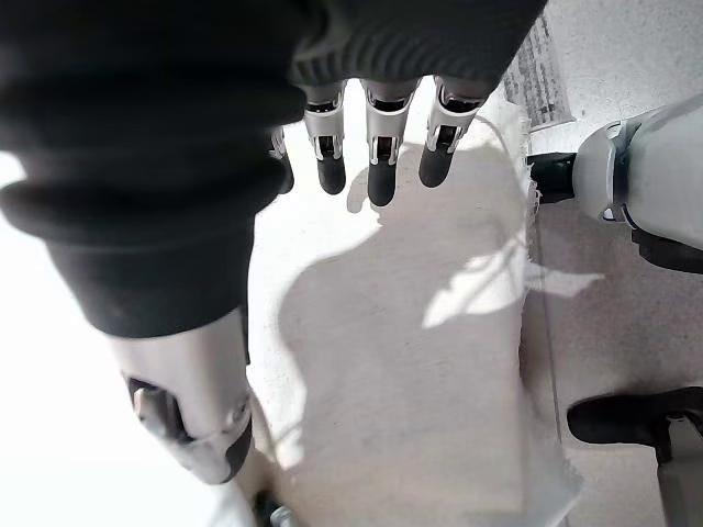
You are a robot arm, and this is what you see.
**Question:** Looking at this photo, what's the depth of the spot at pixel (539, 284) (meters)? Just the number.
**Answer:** 0.595

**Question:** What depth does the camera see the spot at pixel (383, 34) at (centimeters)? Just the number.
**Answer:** 7.5

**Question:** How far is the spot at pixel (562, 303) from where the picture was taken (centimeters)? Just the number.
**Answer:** 59.0

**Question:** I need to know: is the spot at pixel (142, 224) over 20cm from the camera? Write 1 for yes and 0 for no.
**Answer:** 0

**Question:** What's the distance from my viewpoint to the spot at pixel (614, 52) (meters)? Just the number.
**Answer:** 0.525

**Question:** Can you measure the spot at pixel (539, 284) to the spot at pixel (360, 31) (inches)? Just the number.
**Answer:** 24.7

